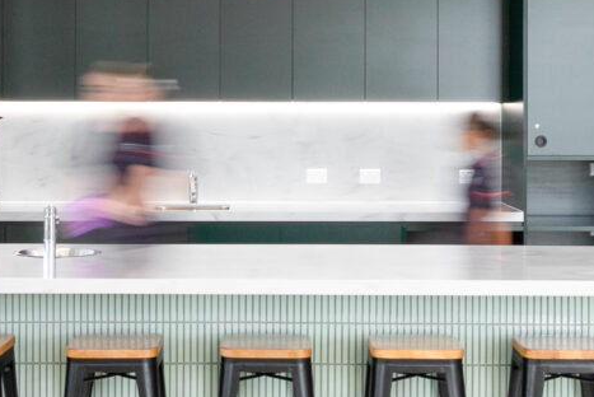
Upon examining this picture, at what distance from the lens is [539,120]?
5546 millimetres

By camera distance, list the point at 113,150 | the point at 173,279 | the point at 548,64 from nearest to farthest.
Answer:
the point at 173,279 → the point at 113,150 → the point at 548,64

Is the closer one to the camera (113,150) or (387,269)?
(387,269)

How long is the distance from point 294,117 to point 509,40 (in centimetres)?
134

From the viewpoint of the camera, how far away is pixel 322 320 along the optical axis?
3.67 meters

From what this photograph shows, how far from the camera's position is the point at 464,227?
552 centimetres

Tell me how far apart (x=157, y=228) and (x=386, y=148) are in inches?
77.1

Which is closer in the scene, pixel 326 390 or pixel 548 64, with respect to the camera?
pixel 326 390

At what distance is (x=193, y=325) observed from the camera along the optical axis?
3.67 m

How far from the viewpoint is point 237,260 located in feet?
11.9

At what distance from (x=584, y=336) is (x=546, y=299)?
0.61ft

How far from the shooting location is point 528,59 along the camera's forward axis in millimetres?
5538

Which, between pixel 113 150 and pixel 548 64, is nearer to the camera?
pixel 113 150

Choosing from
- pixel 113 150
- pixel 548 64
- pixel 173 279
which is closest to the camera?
pixel 173 279

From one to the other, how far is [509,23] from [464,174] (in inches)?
37.1

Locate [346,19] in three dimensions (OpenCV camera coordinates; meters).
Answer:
(0.29, -1.03, 5.79)

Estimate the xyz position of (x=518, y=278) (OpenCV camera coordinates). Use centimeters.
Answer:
(72, 26, 332)

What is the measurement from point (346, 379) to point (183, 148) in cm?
273

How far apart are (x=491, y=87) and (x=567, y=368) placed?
2.77 m

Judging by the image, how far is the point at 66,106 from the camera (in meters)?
6.06

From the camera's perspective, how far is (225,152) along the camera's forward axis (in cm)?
610

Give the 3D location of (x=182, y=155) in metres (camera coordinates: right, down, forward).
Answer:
(-0.69, -0.26, 6.09)

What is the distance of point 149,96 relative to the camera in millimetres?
5621
